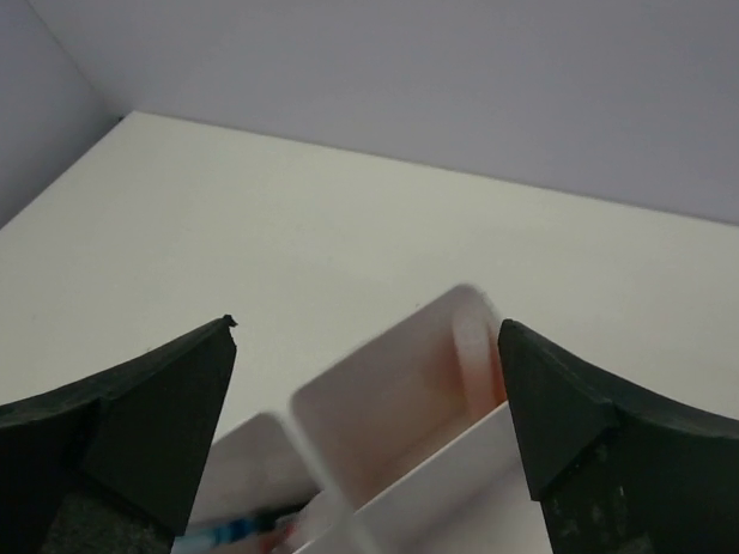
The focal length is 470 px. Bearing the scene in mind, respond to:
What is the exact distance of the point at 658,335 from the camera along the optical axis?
30.5 centimetres

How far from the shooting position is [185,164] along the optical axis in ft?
1.733

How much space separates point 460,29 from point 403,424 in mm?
266

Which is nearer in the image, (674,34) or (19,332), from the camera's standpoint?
(674,34)

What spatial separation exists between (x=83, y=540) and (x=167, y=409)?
31mm

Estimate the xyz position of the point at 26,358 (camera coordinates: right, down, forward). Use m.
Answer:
(-0.297, 0.071, 0.413)

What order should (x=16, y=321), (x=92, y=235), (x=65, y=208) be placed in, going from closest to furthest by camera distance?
(x=16, y=321)
(x=92, y=235)
(x=65, y=208)

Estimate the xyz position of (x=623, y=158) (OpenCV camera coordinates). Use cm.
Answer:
(19.1, -8.9, 34.4)

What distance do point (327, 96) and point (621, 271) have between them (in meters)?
0.295

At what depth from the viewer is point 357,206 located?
43.3 centimetres

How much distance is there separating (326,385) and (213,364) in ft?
0.231

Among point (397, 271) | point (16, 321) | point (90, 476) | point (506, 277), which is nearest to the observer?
point (90, 476)

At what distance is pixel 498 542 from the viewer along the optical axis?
0.838 feet

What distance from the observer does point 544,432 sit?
10.8 centimetres

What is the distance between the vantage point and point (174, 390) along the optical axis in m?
0.111

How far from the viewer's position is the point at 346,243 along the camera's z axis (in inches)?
16.15

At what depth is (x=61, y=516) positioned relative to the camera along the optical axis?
74 millimetres

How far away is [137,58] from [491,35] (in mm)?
410

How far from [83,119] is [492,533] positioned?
0.690m

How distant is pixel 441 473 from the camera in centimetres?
20.0

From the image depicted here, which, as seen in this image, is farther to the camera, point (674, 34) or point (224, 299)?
point (224, 299)

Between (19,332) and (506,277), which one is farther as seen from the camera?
(19,332)

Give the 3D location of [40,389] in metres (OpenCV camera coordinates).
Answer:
(-0.270, 0.092, 0.390)
